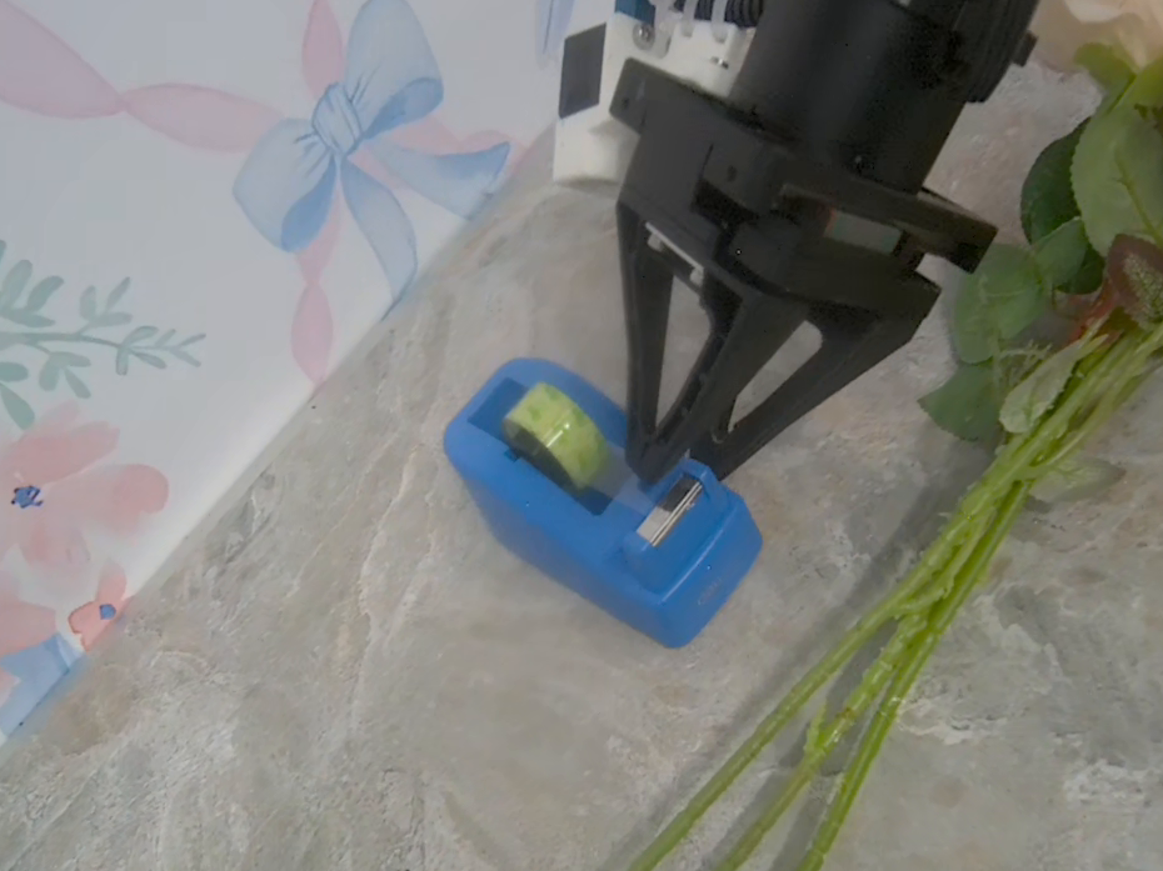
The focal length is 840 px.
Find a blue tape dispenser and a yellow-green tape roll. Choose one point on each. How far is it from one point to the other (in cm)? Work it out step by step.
Blue tape dispenser: pixel (652, 547), depth ≈ 26.5 cm
Yellow-green tape roll: pixel (552, 433), depth ≈ 28.9 cm
Gap across the image ≈ 4.9 cm
Depth gap = 28.9 - 26.5 = 2.4 cm
Straight-line distance = sqrt(gap across the image^2 + depth gap^2) = sqrt(4.9^2 + 2.4^2) = 5.5 cm
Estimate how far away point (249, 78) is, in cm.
41.3
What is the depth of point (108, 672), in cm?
39.9
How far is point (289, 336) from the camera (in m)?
0.47
